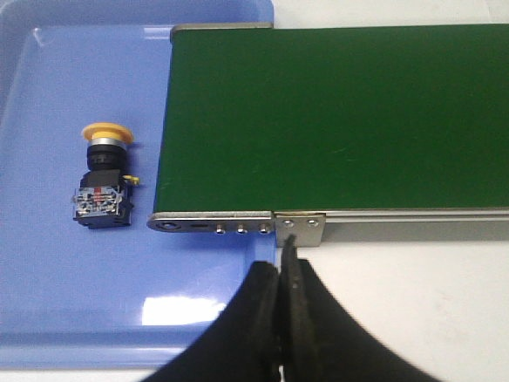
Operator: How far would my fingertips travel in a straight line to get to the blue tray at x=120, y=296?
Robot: Something like 0.234 metres.
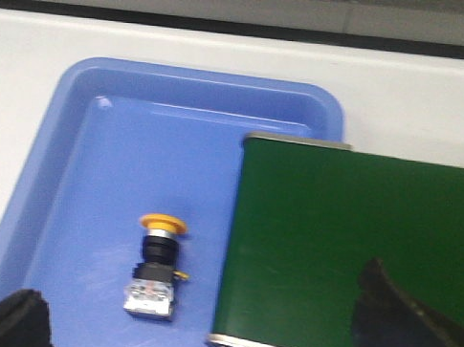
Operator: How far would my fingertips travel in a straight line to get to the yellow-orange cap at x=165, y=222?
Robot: Something like 0.250 metres.
